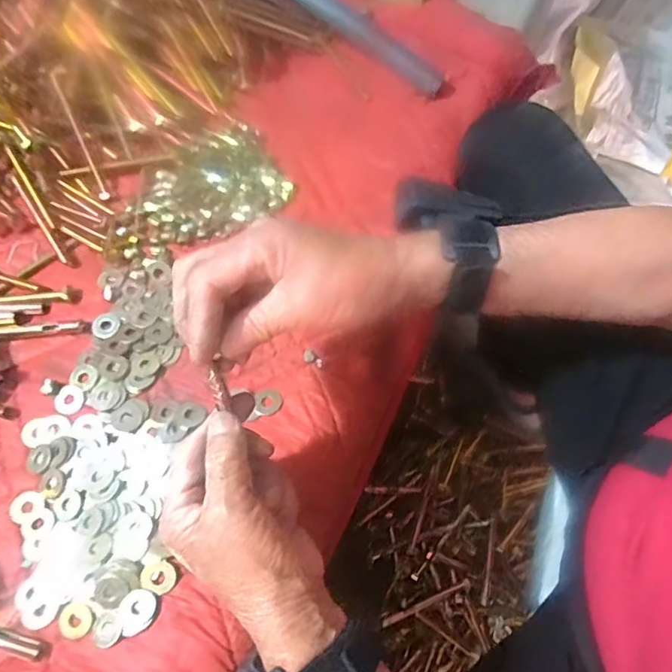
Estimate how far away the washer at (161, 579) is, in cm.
34.7
